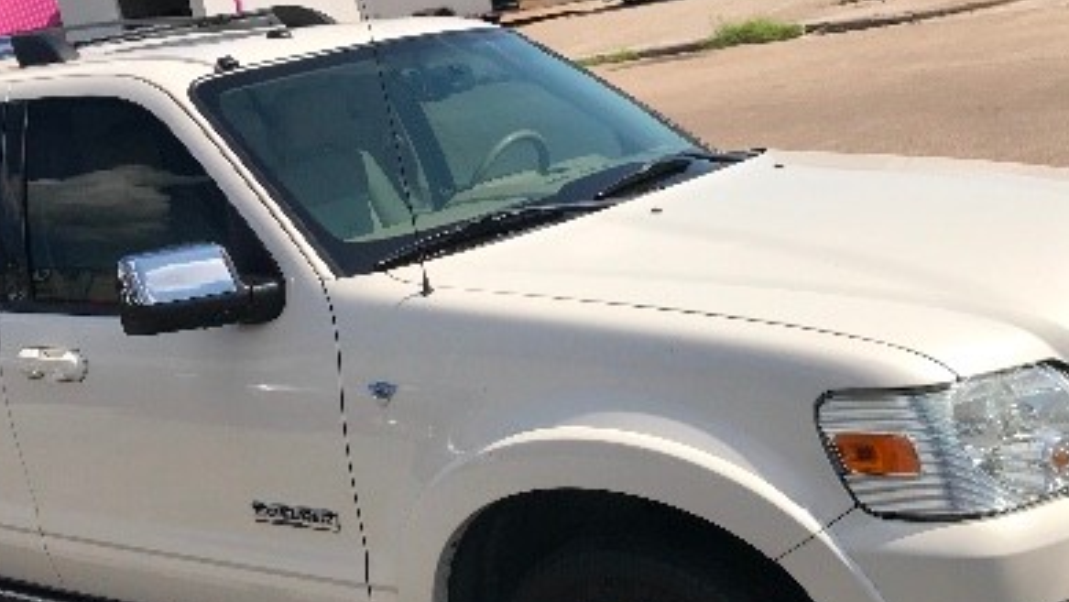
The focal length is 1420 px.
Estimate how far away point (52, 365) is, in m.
3.276
